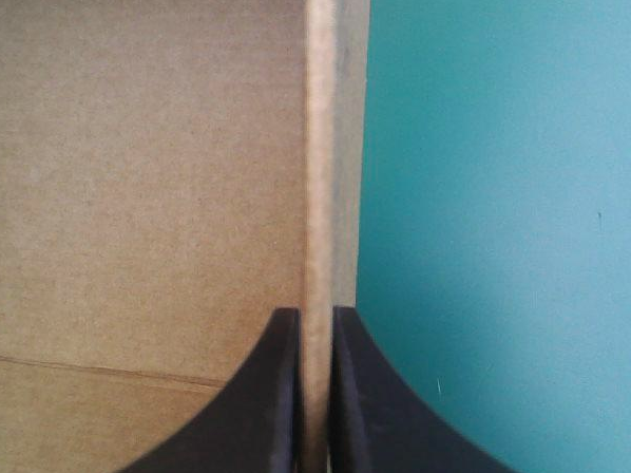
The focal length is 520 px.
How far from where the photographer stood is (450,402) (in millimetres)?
352

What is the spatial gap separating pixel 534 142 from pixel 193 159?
289 millimetres

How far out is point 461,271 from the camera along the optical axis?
0.377 m

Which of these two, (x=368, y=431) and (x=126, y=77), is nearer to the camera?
(x=368, y=431)

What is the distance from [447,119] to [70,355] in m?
0.324

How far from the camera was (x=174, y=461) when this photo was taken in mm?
65

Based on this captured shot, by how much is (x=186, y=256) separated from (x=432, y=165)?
26.4cm

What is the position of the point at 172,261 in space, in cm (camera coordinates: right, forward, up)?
(-5.4, 19.9, -0.9)

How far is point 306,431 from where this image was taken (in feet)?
0.339

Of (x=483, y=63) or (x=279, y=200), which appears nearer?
(x=279, y=200)

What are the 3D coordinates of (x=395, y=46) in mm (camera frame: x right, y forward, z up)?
(71, 462, 170)

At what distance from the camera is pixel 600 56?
15.28 inches

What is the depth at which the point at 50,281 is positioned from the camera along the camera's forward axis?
8.31 inches

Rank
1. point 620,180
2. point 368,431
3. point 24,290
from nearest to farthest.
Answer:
point 368,431, point 24,290, point 620,180

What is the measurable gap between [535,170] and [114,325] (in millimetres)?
306

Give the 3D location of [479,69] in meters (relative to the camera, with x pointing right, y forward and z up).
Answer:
(0.134, 0.423, 0.137)

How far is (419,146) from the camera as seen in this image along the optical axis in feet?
1.380

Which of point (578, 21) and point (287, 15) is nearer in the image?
point (287, 15)

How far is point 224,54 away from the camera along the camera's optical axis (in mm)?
180

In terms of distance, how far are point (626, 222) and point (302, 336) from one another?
0.321 m

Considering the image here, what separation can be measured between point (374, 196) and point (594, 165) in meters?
0.157

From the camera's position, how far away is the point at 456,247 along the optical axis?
384 mm

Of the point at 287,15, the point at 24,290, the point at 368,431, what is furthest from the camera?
the point at 24,290
